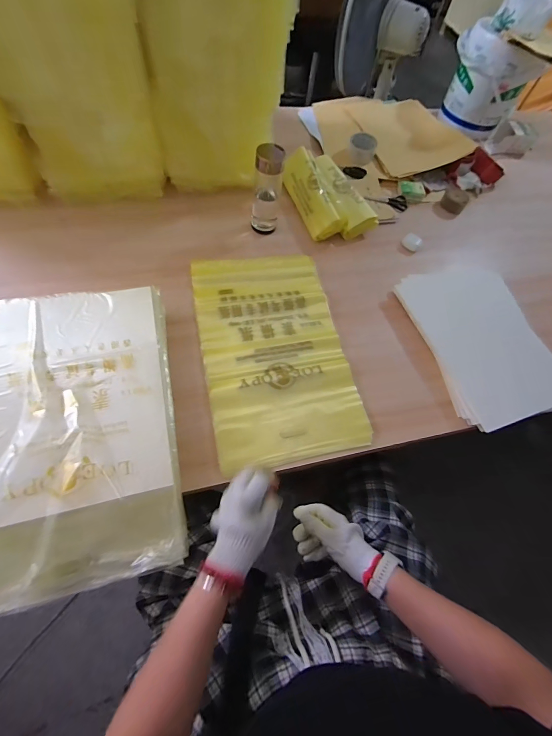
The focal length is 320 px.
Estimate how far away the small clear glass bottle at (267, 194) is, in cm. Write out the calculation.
Edge pixels: (271, 142), (263, 234)
Real size ≈ 21.9 cm
Apparent size = √((271 − 263)² + (234 − 142)²) = 92 px
Distance = focal length × real size ÷ apparent size = 320 × 21.9 ÷ 92 = 76.2 cm
